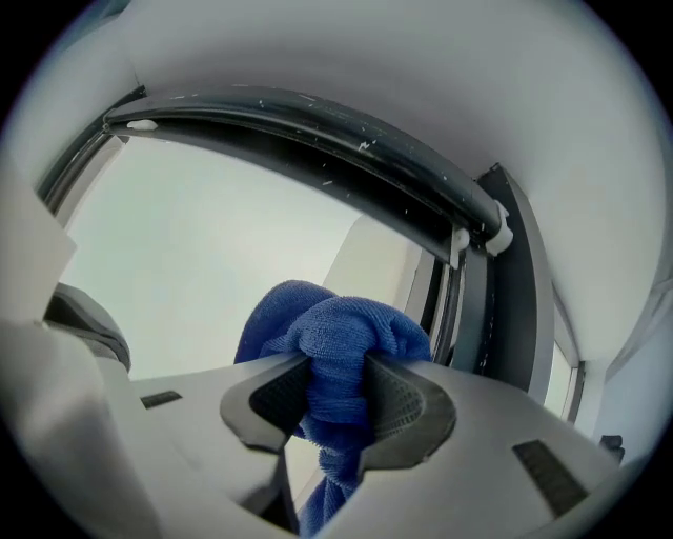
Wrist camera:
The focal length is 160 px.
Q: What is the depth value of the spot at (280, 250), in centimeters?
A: Roughly 16.2 centimeters from the viewpoint.
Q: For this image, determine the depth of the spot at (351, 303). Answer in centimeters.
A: Around 9.4 centimeters.
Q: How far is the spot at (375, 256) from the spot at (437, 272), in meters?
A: Straight line: 0.071 meters.
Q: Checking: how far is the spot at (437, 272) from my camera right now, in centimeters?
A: About 12.3 centimeters from the camera.
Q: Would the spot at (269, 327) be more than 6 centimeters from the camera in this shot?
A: Yes
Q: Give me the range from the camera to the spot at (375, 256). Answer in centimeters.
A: I'd estimate 17.7 centimeters.
